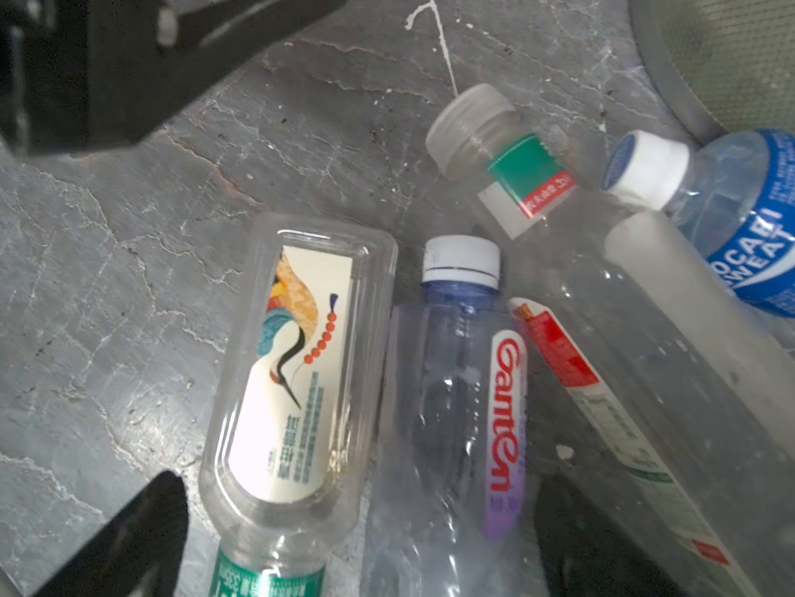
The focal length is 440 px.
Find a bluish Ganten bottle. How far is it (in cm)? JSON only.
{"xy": [448, 413], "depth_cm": 15.2}
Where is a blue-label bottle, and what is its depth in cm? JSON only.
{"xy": [794, 229], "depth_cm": 15.7}
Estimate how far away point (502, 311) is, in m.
0.166
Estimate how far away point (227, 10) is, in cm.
9.5
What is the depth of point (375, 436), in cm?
16.2
